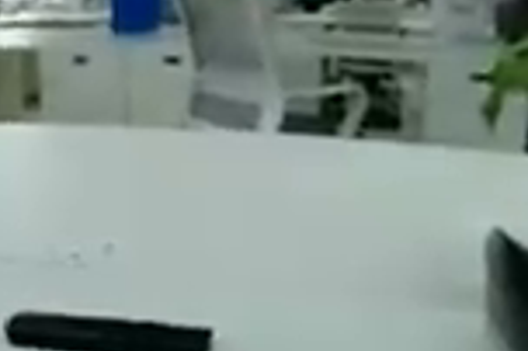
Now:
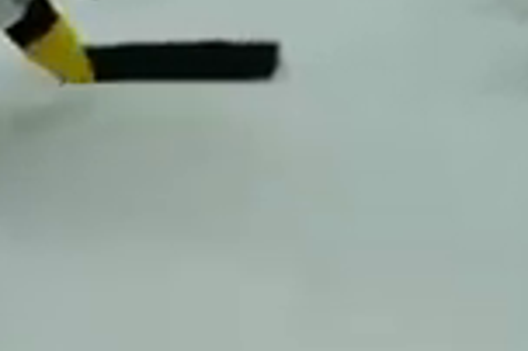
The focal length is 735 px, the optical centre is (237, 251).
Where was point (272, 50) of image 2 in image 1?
[205, 335]
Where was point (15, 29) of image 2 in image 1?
moved
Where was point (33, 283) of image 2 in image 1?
out of view
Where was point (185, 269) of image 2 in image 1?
out of view
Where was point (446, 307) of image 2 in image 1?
out of view
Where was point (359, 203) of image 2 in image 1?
out of view
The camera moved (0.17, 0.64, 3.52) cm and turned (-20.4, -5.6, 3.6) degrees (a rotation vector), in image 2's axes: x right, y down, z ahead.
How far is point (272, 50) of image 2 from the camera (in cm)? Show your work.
In image 1: (205, 335)
Lens distortion: too large to triangulate
Depth by eye ≈ 46.1 cm
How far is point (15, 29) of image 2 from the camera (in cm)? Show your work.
In image 1: it moved, so can't triangulate
Depth by eye ≈ 39.3 cm
